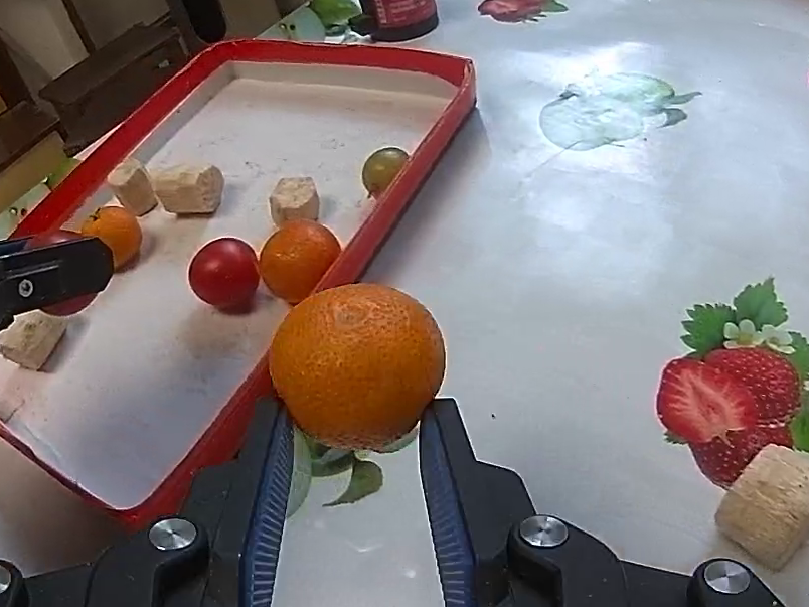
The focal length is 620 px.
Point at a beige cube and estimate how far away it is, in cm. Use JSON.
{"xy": [774, 505], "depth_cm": 13.4}
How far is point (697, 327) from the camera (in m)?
0.215
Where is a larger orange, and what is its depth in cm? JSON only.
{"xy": [360, 355], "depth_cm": 11.2}
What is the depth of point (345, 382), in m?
0.111
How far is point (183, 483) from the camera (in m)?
0.197
